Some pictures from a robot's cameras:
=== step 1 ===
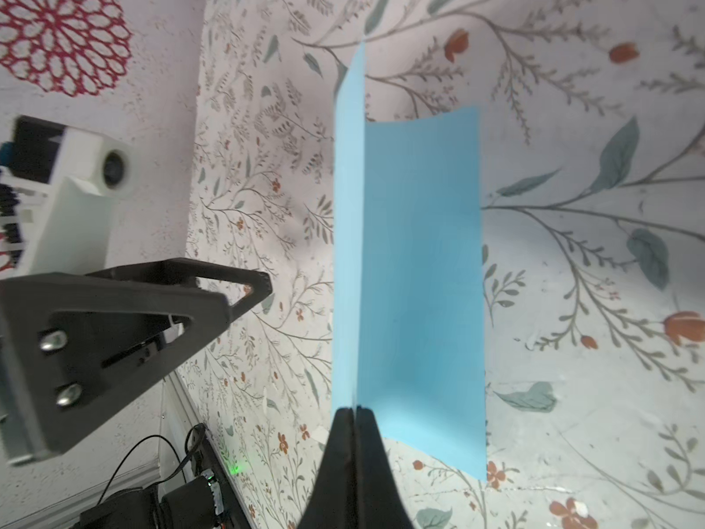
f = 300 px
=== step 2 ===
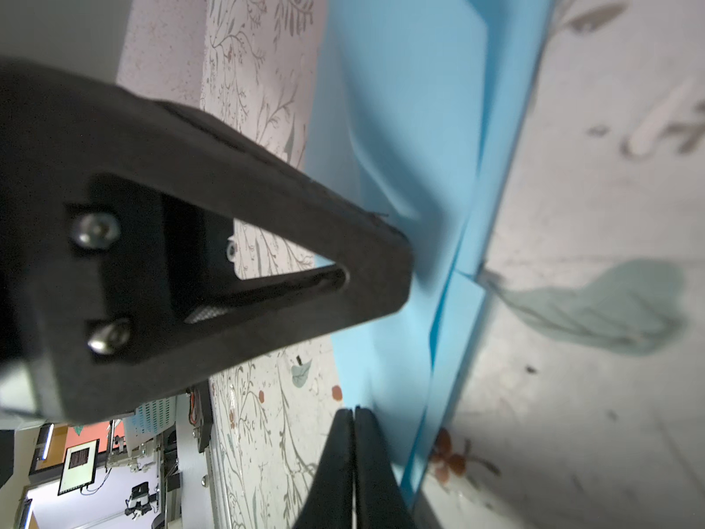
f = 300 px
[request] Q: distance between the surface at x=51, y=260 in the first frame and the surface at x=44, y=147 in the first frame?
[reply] 5.3cm
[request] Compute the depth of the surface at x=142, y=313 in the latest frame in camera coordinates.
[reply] 6.7cm
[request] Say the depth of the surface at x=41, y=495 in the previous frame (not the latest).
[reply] 55.3cm
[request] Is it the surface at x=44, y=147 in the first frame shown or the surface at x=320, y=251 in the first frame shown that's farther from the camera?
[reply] The surface at x=320, y=251 in the first frame shown
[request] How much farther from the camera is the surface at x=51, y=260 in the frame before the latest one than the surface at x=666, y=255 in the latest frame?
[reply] 11.0cm
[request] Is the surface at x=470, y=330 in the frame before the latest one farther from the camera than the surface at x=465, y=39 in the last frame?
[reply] Yes
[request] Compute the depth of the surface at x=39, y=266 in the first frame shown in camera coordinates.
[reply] 14.7cm
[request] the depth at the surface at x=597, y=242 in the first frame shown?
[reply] 12.6cm
